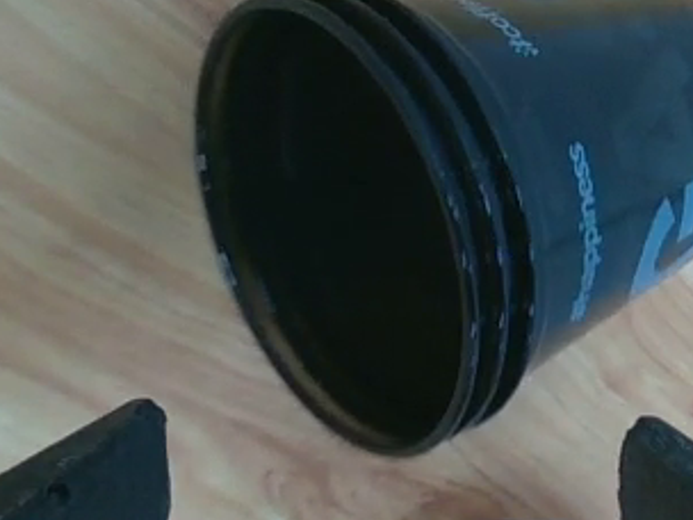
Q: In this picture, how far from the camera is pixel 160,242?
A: 219 millimeters or so.
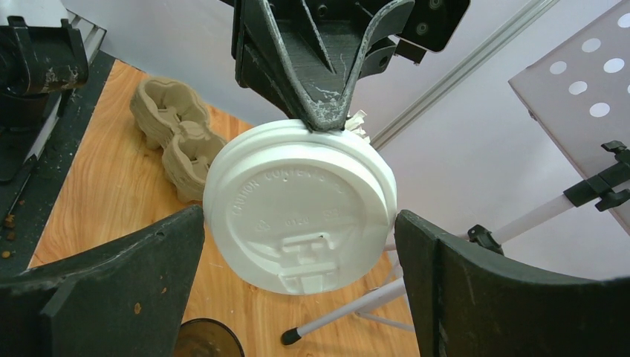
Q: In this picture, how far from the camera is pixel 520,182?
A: 657 millimeters or so.
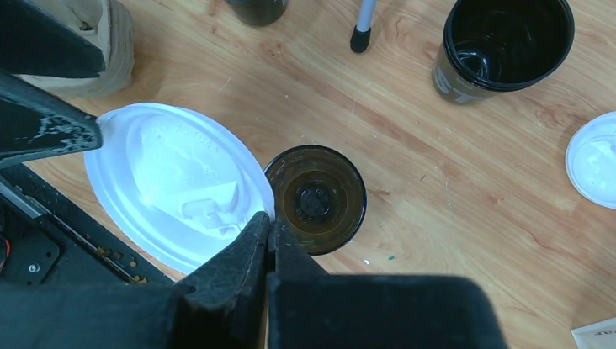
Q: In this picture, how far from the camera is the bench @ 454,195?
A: 374 millimeters or so.
